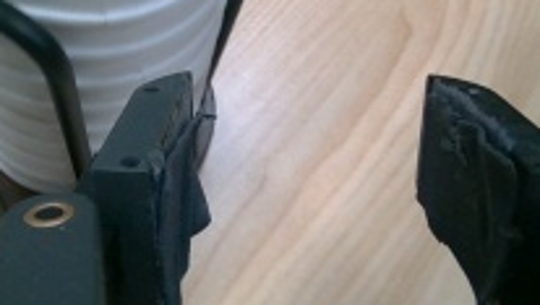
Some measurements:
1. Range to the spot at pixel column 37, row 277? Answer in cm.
6.1 centimetres
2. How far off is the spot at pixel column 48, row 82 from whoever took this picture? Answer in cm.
13.0 centimetres
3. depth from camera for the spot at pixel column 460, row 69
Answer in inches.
12.2 inches
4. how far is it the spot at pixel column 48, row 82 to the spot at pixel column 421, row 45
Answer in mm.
230 millimetres
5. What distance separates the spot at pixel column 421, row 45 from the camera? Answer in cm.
31.1 centimetres
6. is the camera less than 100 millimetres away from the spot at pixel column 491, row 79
no
